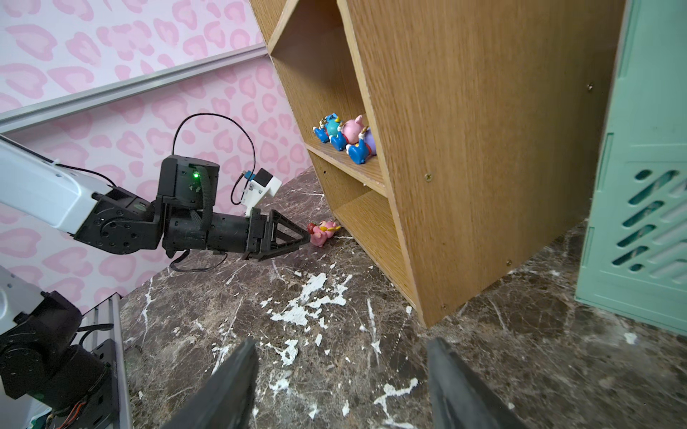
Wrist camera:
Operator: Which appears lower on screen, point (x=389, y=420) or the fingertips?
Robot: In the picture, point (x=389, y=420) appears lower than the fingertips.
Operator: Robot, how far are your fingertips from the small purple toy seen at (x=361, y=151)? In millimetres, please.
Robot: The fingertips are 194 mm from the small purple toy seen at (x=361, y=151).
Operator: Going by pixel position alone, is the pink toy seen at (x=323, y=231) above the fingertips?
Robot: Yes.
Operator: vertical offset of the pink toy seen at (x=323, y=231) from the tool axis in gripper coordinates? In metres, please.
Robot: For the arm to point straight at the pink toy seen at (x=323, y=231), its up/down shift in the tool frame is 0.146 m down.
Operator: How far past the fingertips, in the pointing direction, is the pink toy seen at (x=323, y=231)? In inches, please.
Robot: Approximately 13.4 in.
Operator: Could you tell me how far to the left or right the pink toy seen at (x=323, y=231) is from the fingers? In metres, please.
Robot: I'd say 0.038 m to the left.
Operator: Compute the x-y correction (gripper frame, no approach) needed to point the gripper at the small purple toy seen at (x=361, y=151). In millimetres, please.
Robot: To line the gripper up with the small purple toy seen at (x=361, y=151) in its own frame, it should move 19 mm to the right and 32 mm up.
